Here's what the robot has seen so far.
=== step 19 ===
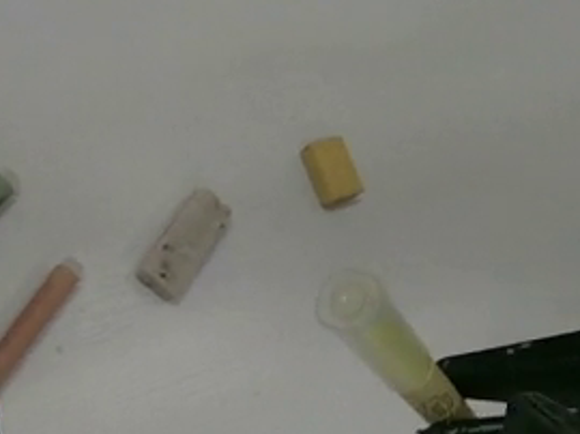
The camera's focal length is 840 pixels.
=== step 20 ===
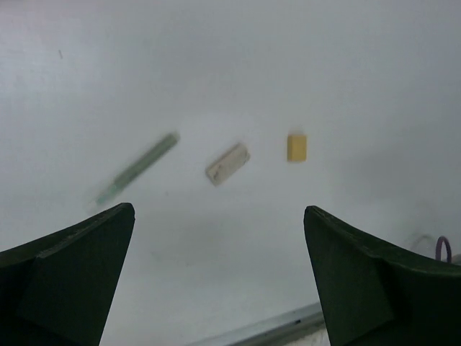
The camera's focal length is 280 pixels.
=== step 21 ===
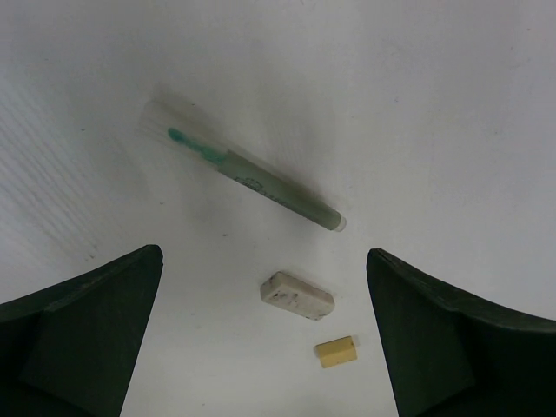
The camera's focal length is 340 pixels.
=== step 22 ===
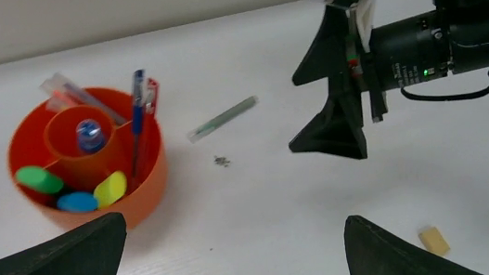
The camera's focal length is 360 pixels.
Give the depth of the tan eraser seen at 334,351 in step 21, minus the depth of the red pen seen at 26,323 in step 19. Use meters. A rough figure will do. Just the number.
-0.05
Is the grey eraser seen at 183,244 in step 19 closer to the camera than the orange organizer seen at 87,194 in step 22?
no
